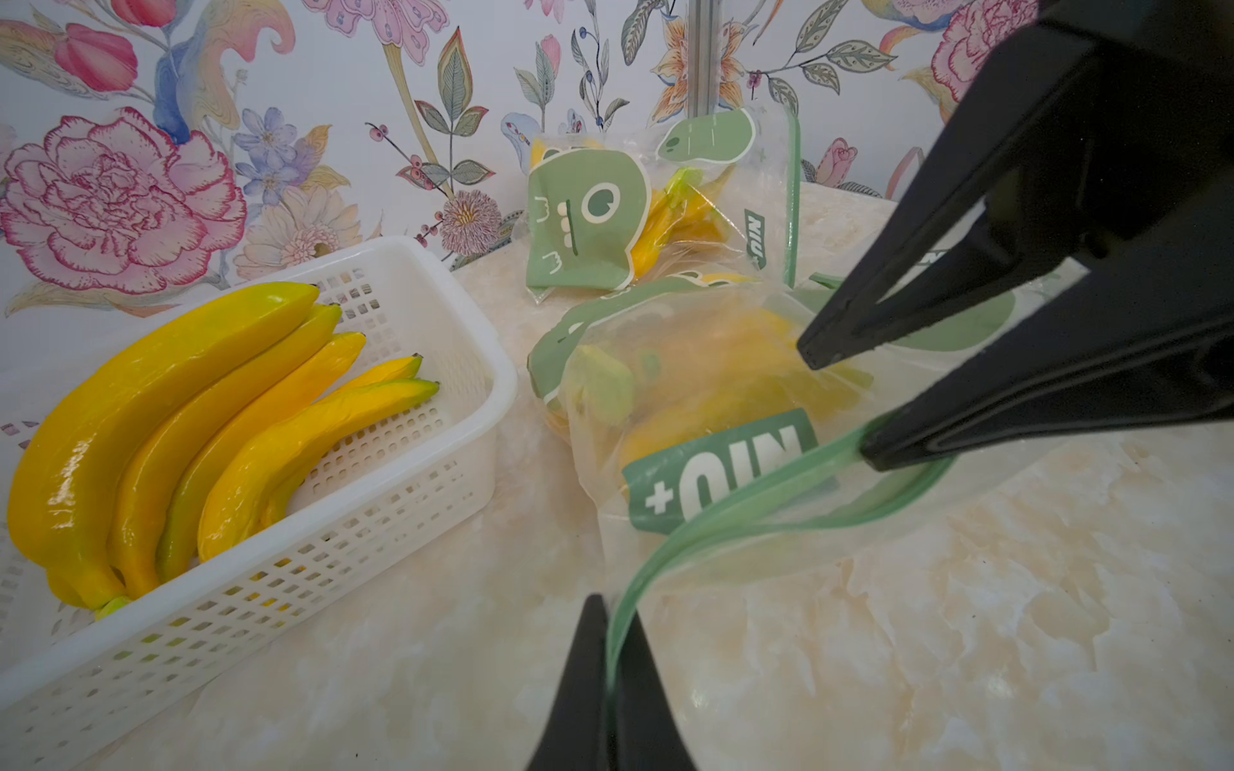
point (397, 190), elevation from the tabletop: 3.7 inches
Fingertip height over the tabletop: 6.2 inches
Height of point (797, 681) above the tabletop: 0.0 inches
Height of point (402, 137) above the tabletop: 5.5 inches
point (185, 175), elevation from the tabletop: 6.4 inches
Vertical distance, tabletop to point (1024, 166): 8.7 inches
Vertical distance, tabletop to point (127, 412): 4.5 inches
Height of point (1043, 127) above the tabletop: 8.9 inches
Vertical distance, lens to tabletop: 10.2 inches
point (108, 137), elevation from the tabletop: 7.8 inches
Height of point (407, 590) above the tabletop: 0.0 inches
